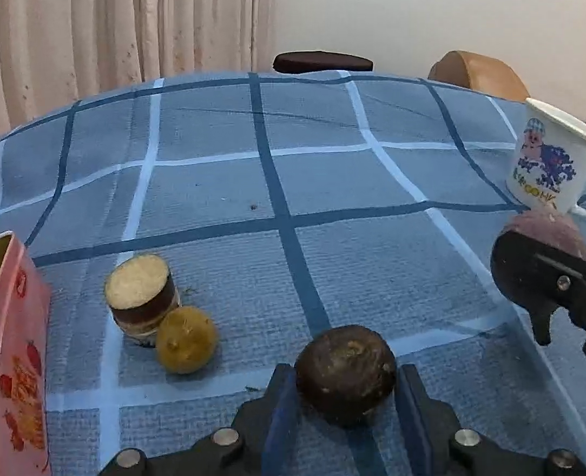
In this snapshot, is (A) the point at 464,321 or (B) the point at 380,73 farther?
(B) the point at 380,73

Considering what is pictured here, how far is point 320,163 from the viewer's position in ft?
0.913

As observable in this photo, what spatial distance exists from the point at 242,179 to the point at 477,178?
21.6 centimetres

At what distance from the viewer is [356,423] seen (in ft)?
0.375

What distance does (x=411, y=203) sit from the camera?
0.233 m

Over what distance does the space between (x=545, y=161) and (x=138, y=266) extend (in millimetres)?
309

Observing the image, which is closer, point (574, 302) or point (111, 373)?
point (574, 302)

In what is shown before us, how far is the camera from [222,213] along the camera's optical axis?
22.0cm

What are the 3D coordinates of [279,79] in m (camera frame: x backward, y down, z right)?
(-0.331, -0.172, -0.019)

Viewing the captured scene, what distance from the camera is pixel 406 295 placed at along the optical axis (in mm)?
166

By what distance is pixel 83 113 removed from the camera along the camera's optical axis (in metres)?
0.292

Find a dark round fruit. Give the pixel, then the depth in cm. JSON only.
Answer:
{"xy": [345, 374], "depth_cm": 10.6}

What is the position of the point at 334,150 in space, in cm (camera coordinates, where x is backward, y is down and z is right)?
(-29.6, -8.1, 3.5)

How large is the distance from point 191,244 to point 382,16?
2435 millimetres

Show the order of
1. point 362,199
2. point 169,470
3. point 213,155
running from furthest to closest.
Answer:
point 213,155 > point 362,199 > point 169,470

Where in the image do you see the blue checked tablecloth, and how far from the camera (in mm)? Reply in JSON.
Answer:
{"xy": [209, 197], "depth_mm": 234}

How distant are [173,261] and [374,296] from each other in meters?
0.115

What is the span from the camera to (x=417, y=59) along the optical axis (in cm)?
203.4

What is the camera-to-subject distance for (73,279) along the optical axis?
0.176 m
